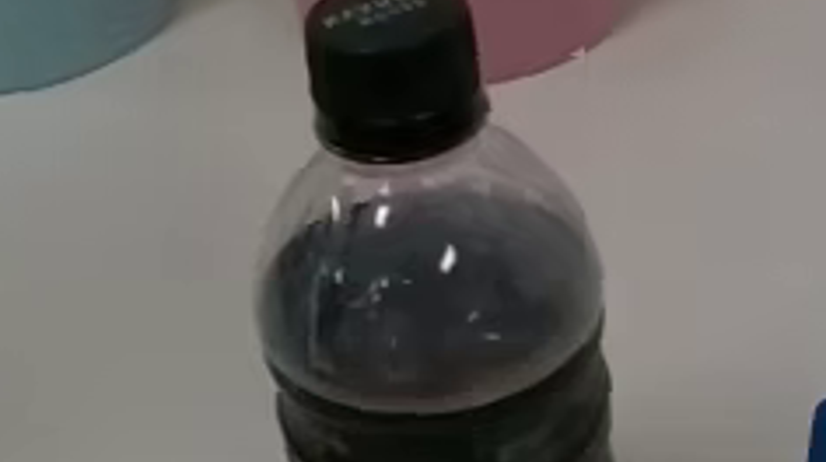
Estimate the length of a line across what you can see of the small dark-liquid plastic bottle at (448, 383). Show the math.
Physical size: about 6.5 cm
Opposite edges: (274, 398), (608, 370)
Apparent size = sqrt((608 - 274)^2 + (398 - 370)^2) = 335 px
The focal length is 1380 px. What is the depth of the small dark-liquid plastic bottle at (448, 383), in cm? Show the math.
Depth = focal length * physical size / apparent size = 1380 * 6.5 / 335 = 26.8 cm
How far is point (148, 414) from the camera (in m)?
0.424
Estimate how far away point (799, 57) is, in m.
0.552
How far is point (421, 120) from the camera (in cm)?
23.9
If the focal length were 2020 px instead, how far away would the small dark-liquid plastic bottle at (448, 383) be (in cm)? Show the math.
Depth = focal length * physical size / apparent size = 2020 * 6.5 / 335 = 39.2 cm
